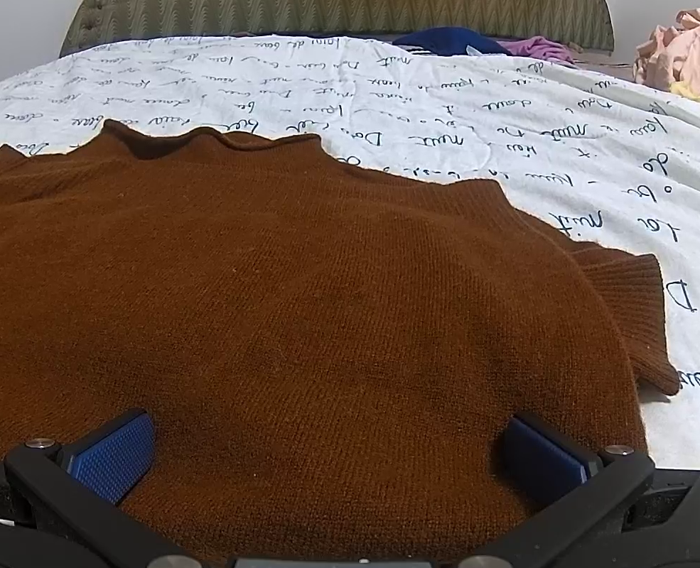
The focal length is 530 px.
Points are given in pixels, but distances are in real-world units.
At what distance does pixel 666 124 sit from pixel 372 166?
343mm

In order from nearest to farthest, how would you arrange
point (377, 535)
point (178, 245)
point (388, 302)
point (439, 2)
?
point (377, 535) → point (388, 302) → point (178, 245) → point (439, 2)

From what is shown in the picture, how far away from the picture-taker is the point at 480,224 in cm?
24.2

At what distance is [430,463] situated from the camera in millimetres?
128

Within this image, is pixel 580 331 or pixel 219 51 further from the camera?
pixel 219 51

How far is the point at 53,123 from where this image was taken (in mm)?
409

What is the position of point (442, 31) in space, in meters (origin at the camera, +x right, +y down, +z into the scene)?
(0.228, -0.613, 1.172)

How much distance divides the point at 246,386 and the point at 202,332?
2.5 centimetres

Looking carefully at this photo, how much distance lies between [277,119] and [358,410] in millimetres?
340

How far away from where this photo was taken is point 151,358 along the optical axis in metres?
0.146

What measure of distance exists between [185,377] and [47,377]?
4.4 centimetres

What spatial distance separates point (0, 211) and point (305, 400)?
0.698 ft

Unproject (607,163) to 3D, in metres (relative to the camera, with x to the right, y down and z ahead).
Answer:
(0.200, -0.093, 0.369)

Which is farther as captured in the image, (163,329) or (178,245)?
(178,245)

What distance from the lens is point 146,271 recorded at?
0.181m

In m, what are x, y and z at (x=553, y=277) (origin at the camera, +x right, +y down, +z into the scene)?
(0.075, -0.003, 0.185)

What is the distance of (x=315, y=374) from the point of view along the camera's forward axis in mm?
148

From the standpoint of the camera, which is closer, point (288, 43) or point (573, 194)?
point (573, 194)

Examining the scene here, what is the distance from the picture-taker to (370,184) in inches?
11.86

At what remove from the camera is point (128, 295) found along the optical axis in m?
0.168

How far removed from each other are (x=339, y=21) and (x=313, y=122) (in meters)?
1.134

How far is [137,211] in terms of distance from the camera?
22.2 centimetres

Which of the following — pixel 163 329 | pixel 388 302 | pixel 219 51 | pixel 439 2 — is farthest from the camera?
pixel 439 2
